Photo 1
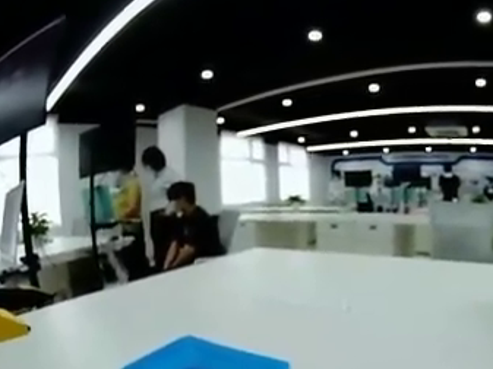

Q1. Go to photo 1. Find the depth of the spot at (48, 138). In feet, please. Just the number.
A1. 12.5

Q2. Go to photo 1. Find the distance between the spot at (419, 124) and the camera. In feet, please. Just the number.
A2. 15.8

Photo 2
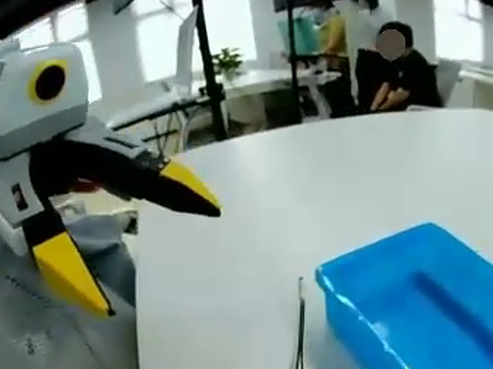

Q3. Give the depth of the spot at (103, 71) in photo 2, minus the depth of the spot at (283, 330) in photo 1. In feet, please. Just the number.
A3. 10.4

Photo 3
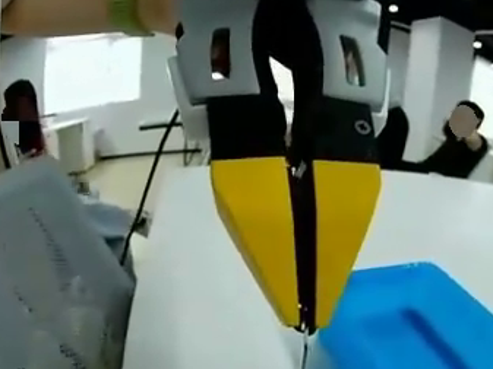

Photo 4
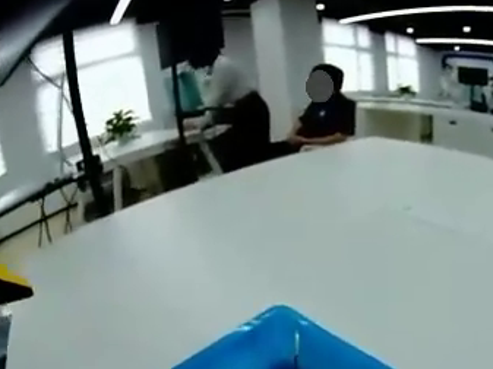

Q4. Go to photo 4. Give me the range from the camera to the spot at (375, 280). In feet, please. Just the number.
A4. 1.0

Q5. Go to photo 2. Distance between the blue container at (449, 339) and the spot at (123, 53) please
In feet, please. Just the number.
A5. 14.4

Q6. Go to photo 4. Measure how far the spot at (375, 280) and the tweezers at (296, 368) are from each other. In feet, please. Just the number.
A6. 0.5

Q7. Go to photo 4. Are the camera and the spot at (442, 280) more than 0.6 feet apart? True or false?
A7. True.

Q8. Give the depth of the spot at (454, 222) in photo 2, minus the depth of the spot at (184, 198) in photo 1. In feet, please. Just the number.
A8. -6.7

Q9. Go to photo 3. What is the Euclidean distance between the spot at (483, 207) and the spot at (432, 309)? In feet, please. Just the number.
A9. 1.9

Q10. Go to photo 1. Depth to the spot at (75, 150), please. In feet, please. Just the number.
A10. 13.6

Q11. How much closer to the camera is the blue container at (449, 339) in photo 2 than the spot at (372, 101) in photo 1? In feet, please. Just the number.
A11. 14.5

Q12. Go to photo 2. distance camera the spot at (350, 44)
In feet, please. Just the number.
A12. 7.1

